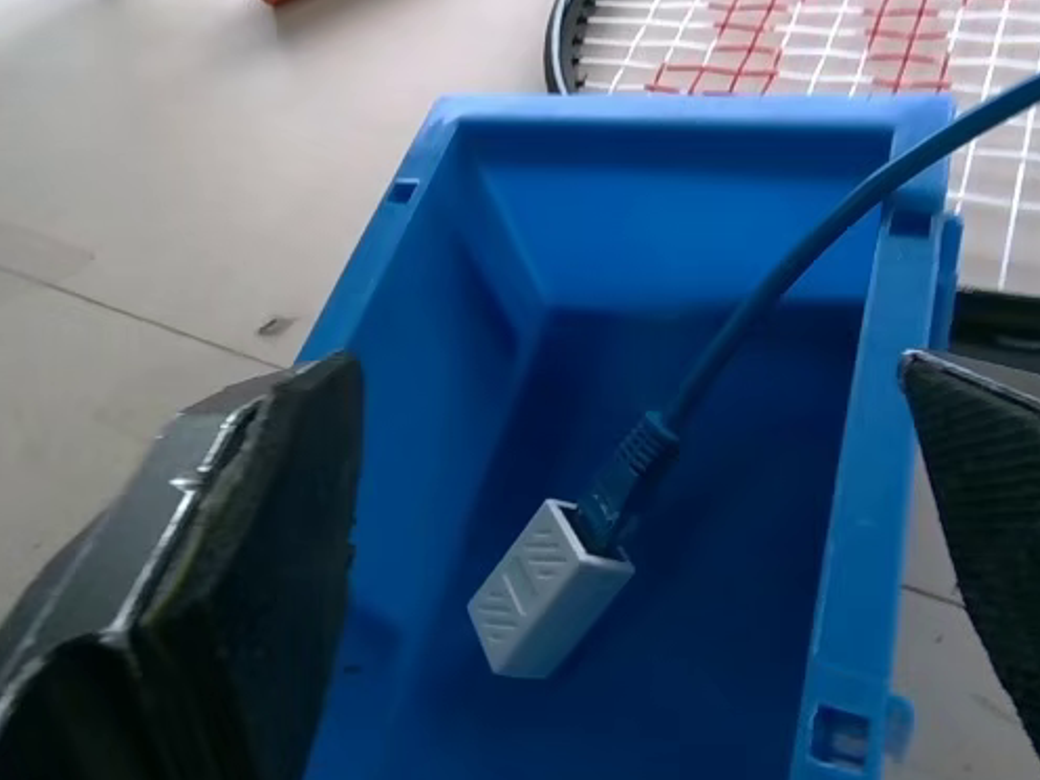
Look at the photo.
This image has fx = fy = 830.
(1) Can I get the width of the small white block at x=548, y=588?
a: 2.6 cm b: 0.9 cm c: 1.5 cm d: 0.5 cm
Solution: a
(2) How far is the small white block at x=548, y=588 from me, looking through this camera?
a: 18.6 cm b: 33.1 cm c: 105.1 cm d: 59.0 cm
Solution: a
